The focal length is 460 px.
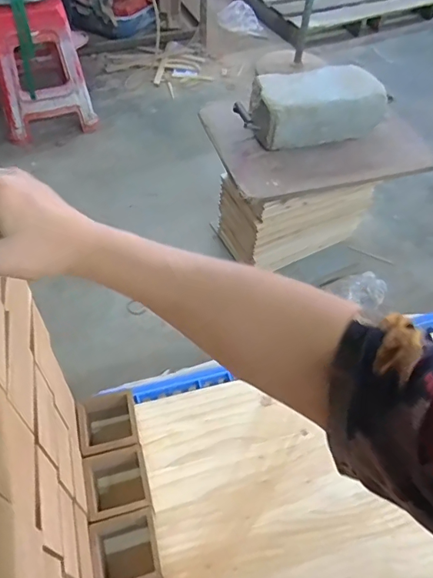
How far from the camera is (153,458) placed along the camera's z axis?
0.814m

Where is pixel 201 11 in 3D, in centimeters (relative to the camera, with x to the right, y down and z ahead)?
(-7.5, -142.9, 232.9)

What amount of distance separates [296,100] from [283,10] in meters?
1.662

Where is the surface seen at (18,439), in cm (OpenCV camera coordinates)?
(-17.1, 13.0, 40.0)

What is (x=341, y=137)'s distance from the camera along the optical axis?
1.249 metres

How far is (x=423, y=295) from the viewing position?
171.0 cm

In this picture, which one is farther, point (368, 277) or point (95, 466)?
point (368, 277)

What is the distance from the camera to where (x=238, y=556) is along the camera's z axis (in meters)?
0.716

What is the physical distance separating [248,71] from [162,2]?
1.776 feet

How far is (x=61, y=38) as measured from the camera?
1.666 m

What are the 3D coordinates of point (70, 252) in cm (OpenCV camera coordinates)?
(-9.6, -2.4, 30.2)

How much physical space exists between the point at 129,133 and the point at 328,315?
5.948ft

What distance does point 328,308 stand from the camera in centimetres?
29.5

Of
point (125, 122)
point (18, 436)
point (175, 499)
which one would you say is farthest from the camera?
point (125, 122)

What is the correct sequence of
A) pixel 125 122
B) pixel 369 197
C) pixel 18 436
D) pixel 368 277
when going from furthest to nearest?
pixel 125 122 > pixel 369 197 > pixel 368 277 > pixel 18 436

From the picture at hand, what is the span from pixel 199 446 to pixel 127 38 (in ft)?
7.132

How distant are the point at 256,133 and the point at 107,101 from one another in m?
1.151

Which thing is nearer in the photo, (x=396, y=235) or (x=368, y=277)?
(x=368, y=277)

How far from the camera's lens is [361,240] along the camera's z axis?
5.578ft

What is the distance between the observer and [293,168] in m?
1.221

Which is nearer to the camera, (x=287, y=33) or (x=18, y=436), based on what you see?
(x=18, y=436)

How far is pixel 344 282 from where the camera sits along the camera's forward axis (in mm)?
1484

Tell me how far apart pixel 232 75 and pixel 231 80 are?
0.038 metres
